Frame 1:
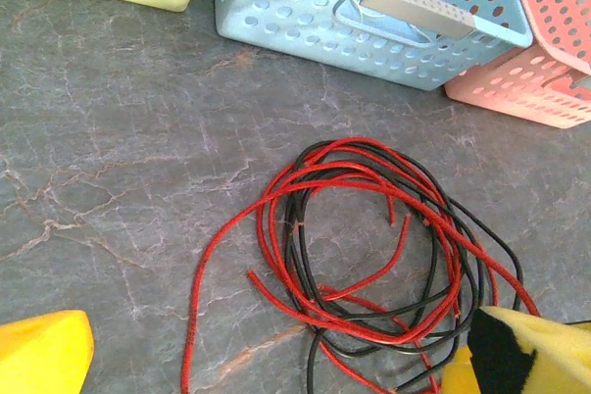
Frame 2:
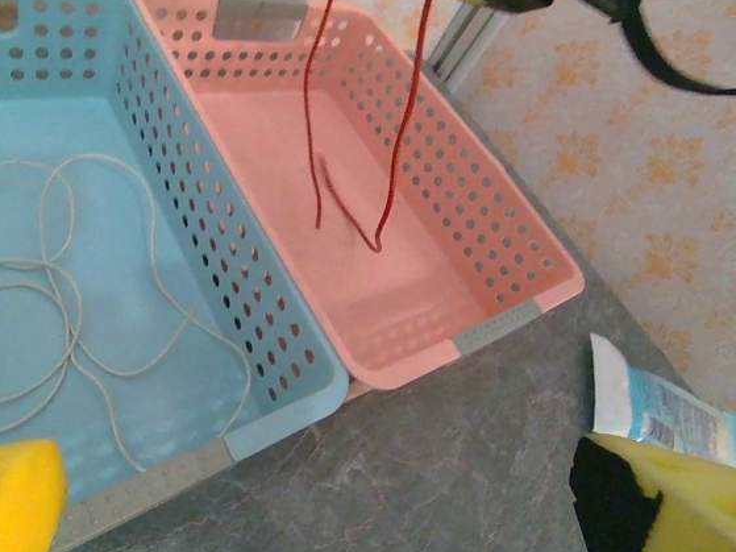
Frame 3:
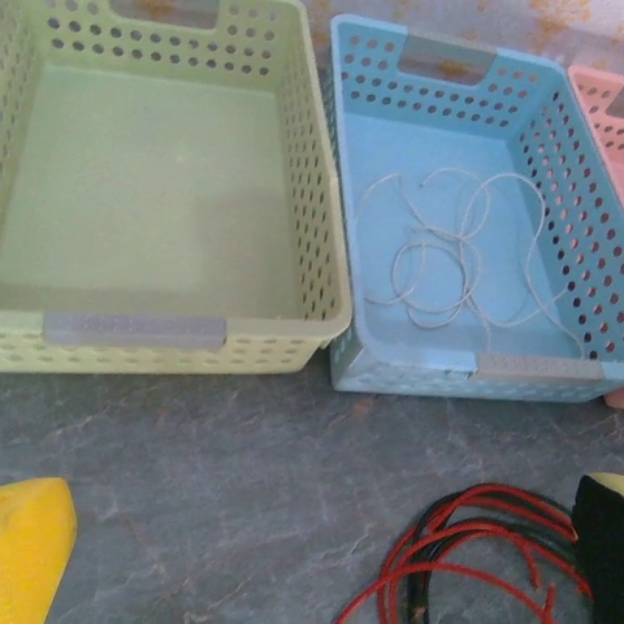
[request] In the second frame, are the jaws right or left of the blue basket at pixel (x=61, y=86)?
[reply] right
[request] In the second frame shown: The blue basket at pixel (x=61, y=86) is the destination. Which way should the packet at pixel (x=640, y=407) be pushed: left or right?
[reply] left
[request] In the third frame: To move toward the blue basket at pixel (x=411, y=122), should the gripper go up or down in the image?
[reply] up
